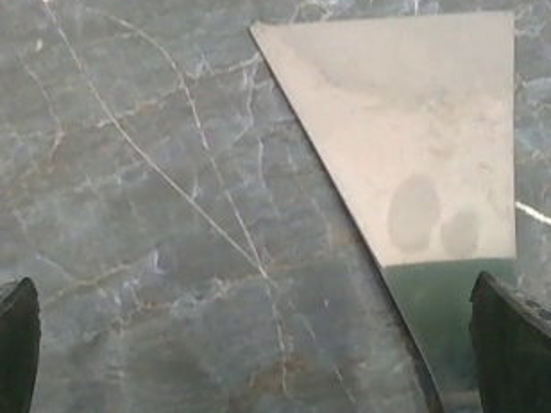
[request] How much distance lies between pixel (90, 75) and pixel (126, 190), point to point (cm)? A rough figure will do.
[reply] Looks like 4 cm.
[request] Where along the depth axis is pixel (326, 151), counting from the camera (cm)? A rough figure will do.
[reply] Looks like 22 cm.
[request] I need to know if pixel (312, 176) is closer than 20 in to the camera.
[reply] Yes.
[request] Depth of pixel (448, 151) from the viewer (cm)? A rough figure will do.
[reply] 22 cm or so.
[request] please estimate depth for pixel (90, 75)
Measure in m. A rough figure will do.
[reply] Roughly 0.22 m from the viewpoint.
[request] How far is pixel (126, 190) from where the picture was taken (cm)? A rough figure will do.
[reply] 21 cm, roughly.
